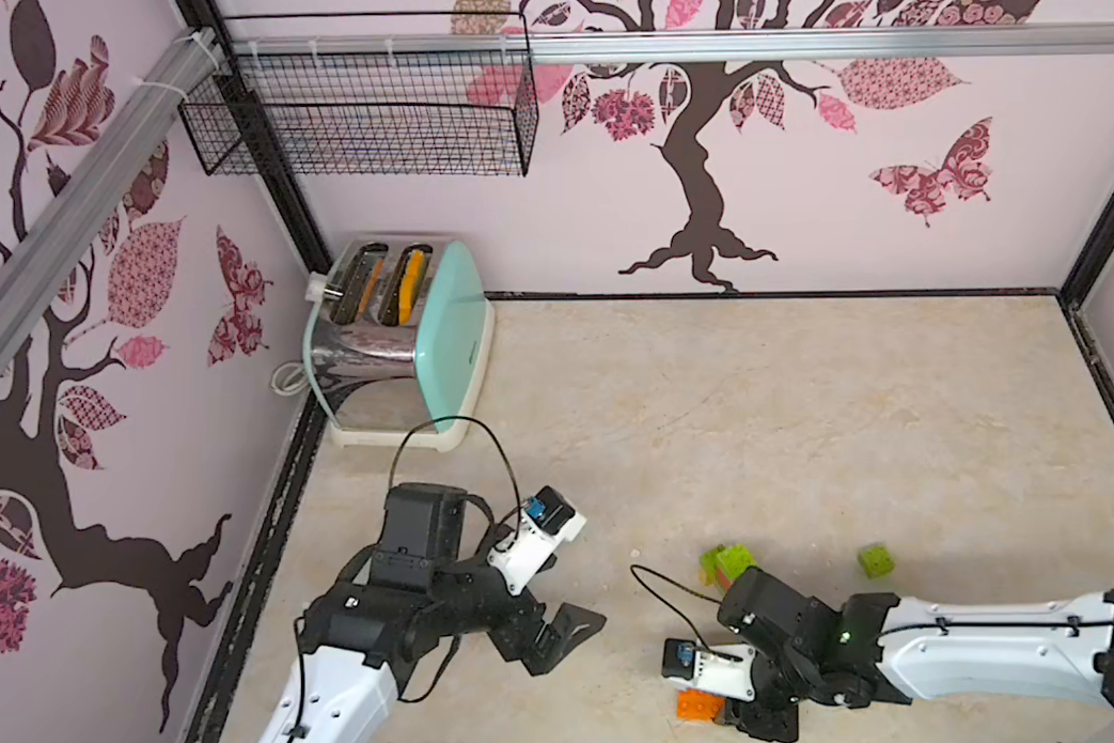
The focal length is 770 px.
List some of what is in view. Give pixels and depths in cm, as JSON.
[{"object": "long green lego brick", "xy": [724, 566], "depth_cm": 82.0}, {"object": "orange long lego brick", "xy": [693, 705], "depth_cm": 83.2}, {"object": "mint green toaster", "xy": [399, 334], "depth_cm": 95.1}]
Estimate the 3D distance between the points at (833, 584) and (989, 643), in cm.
40.2
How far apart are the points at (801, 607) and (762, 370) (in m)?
0.511
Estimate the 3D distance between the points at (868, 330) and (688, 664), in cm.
64.3
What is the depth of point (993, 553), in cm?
96.3
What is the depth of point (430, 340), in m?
0.950
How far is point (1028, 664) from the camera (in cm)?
50.8
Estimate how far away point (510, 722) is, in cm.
84.2
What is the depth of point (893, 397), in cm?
111.2
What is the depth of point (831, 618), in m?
0.683
